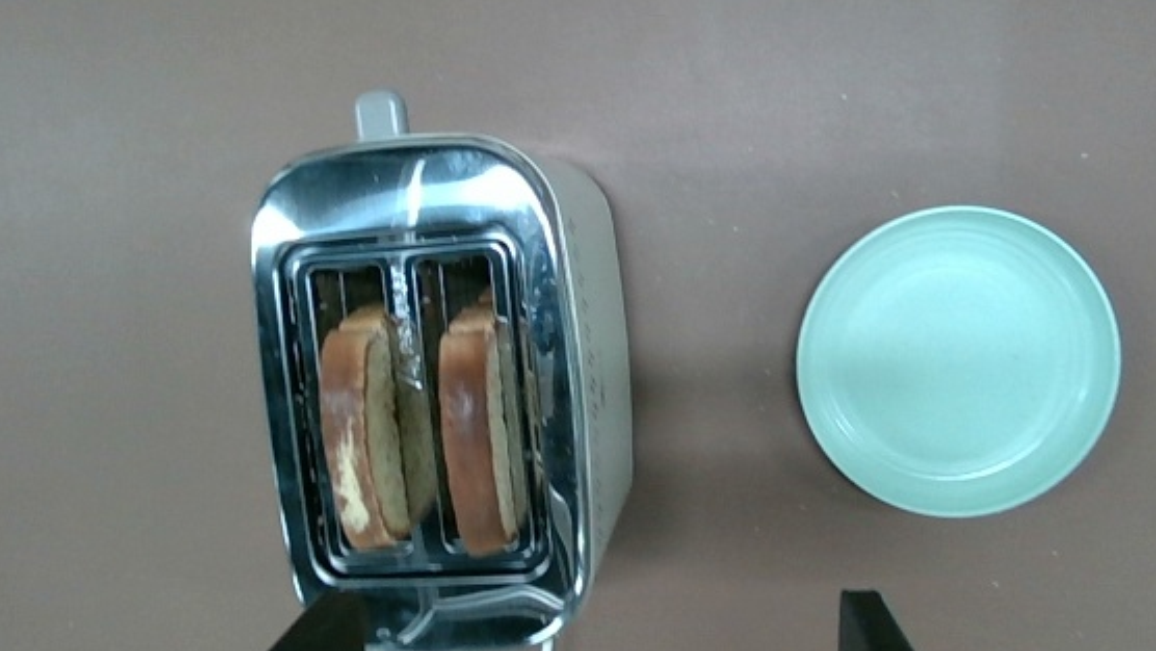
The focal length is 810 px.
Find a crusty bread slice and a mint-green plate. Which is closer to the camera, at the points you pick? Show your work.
Crusty bread slice: pixel (475, 381), depth: about 33.3 cm
Mint-green plate: pixel (961, 340), depth: about 51.9 cm
Comparison: 33.3 < 51.9
Answer: crusty bread slice
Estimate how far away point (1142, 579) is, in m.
0.53
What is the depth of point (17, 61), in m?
0.57
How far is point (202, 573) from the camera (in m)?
0.60
